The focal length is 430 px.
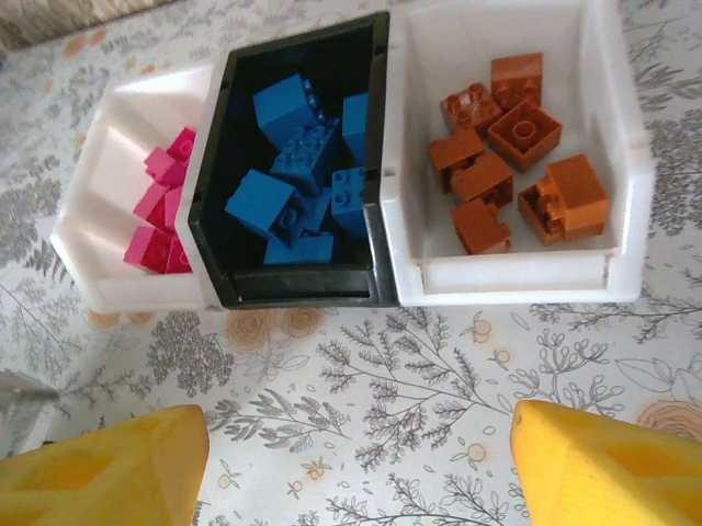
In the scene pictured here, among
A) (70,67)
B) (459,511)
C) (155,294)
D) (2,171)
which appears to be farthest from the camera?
(70,67)

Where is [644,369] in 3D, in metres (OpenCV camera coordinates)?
(0.151, 0.056, 0.220)

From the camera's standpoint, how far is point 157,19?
51.4 cm

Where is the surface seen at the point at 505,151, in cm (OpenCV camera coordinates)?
(9.5, -7.0, 26.9)

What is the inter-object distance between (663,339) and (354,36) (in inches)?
9.97

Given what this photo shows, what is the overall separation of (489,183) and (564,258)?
0.06m

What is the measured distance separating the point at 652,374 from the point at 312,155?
232mm

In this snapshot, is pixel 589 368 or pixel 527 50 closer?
pixel 589 368

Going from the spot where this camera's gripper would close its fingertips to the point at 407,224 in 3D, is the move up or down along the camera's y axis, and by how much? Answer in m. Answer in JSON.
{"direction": "up", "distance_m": 0.056}

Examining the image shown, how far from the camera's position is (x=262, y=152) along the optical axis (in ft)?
1.05

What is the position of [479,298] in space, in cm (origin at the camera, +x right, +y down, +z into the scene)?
(6.8, 1.9, 23.0)

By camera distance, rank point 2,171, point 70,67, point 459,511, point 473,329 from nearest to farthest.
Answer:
point 459,511, point 473,329, point 2,171, point 70,67

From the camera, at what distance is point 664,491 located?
58 mm

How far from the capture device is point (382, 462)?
24.6 centimetres

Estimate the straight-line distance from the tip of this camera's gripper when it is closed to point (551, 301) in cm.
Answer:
16.3

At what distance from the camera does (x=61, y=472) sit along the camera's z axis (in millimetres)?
70

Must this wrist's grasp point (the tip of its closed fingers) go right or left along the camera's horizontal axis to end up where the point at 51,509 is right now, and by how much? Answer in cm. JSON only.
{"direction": "left", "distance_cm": 4.2}

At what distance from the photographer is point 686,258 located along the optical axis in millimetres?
232

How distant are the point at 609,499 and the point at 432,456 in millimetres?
194

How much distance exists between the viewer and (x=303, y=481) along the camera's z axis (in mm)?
257

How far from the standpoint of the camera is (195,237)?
263mm

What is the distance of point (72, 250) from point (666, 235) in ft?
1.26

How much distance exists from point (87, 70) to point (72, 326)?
345 millimetres

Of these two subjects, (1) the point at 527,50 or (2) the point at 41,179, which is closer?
(1) the point at 527,50

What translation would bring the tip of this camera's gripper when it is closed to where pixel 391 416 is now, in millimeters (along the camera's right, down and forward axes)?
(21, 56, 161)

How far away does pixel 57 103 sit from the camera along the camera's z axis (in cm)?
52.2

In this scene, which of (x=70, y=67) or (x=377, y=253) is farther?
(x=70, y=67)
